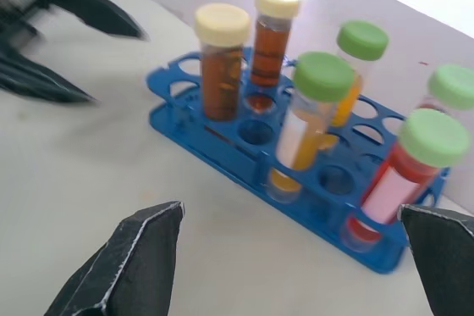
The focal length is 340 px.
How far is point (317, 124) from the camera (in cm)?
20.8
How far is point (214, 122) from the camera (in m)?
0.26
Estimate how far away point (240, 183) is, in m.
0.28
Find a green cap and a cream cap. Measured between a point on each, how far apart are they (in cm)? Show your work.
Green cap: pixel (324, 78), depth ≈ 18.4 cm
Cream cap: pixel (223, 24), depth ≈ 20.1 cm
Difference in the image plane ≈ 7.0 cm
Depth difference = 20.1 - 18.4 = 1.7 cm
Distance = sqrt(difference in the image plane^2 + depth difference^2) = sqrt(7.0^2 + 1.7^2) = 7.2 cm
